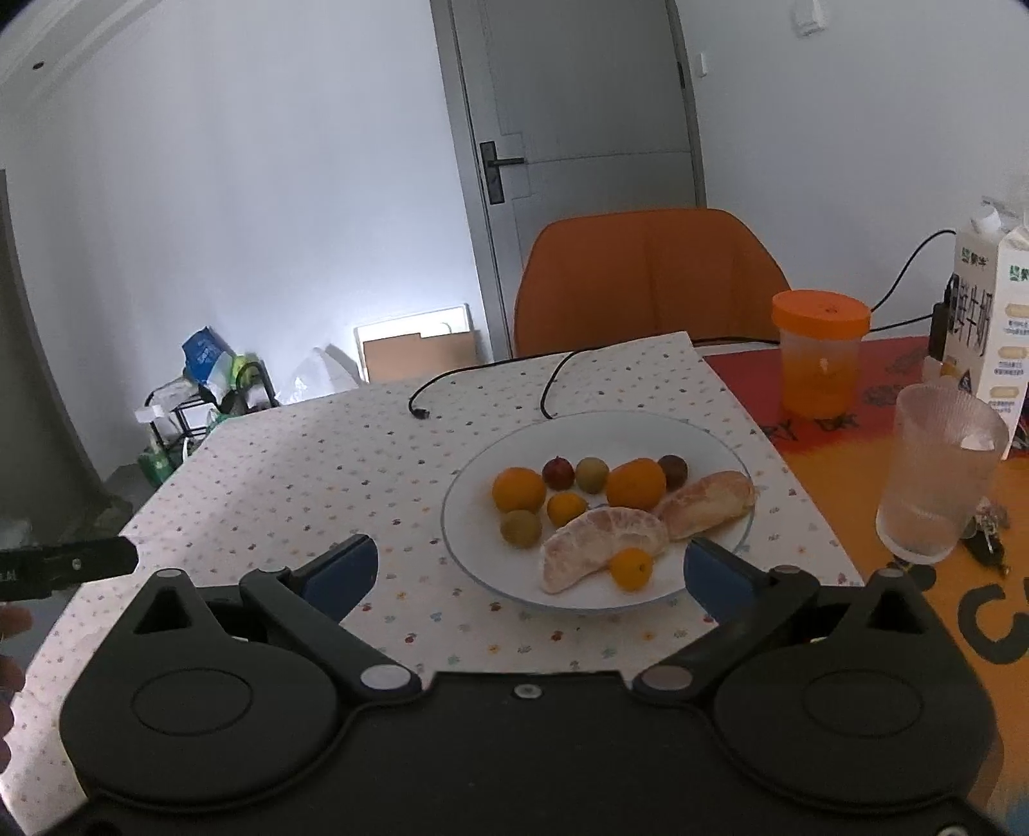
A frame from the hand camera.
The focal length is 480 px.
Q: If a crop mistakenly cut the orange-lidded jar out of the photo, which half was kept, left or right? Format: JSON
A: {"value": "left"}
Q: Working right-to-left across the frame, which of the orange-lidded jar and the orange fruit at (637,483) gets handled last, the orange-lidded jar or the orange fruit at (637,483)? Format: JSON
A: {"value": "the orange fruit"}
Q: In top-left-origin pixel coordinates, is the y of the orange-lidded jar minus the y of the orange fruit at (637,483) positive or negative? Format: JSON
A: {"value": "negative"}
